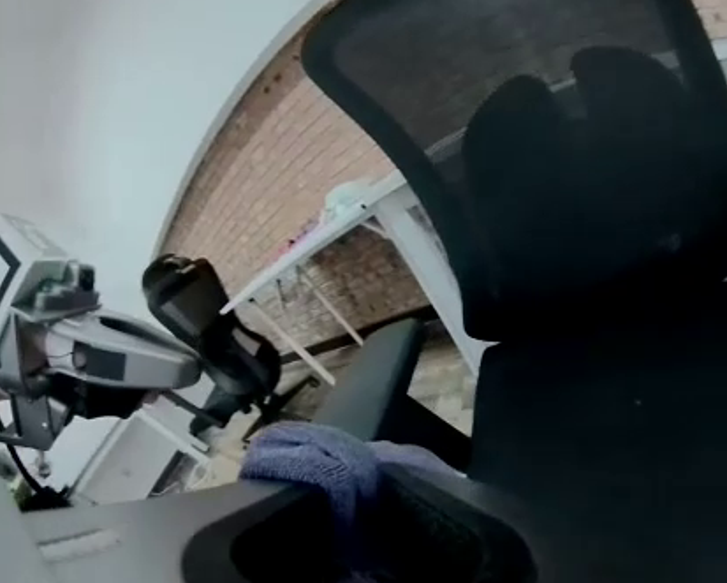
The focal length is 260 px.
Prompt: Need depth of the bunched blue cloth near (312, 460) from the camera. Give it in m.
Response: Maybe 0.077 meters.

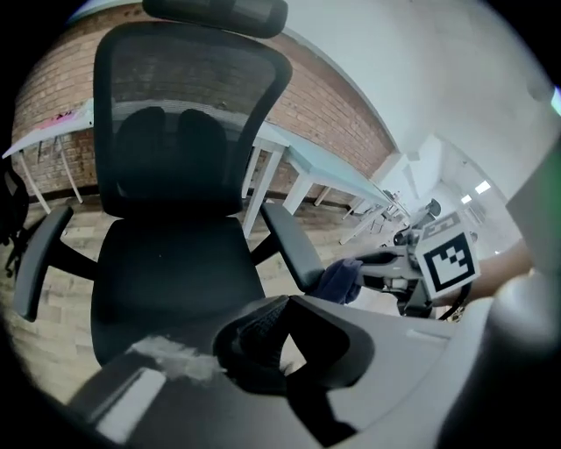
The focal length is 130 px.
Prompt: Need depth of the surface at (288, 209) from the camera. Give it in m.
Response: Maybe 0.617 meters.

